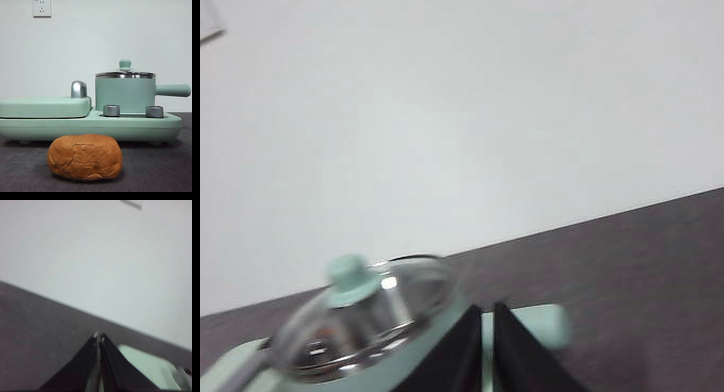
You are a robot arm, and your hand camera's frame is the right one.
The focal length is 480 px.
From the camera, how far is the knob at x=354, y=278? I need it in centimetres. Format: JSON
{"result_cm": 37.8}

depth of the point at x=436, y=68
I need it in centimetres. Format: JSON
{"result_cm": 72.4}

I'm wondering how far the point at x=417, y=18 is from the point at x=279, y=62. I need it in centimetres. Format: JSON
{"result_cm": 23.5}

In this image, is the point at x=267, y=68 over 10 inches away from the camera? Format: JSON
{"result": true}

